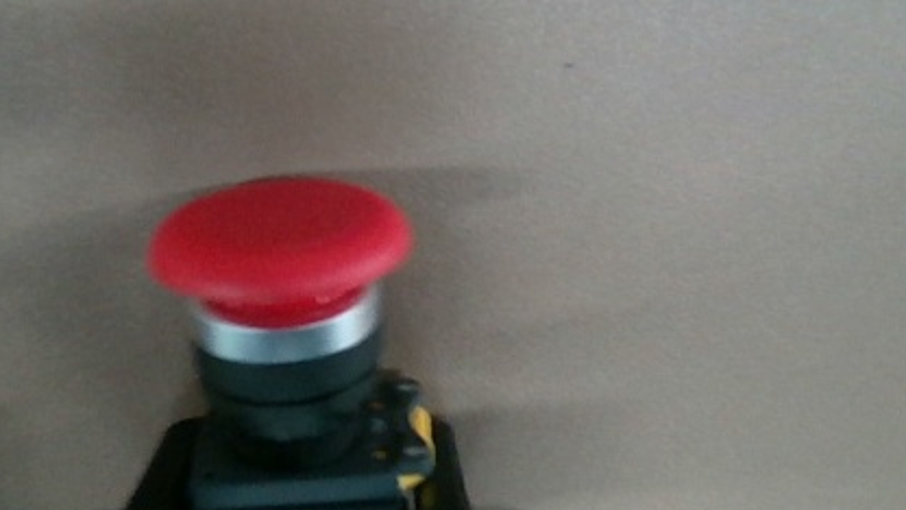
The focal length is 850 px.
What depth would a depth sensor at the camera report for the red button @ (275, 253)? Measure in cm. Roughly is fine.
Roughly 12 centimeters.
The red button @ (275, 253): how wide? Measure in cm. Roughly is fine.
Roughly 4 centimeters.
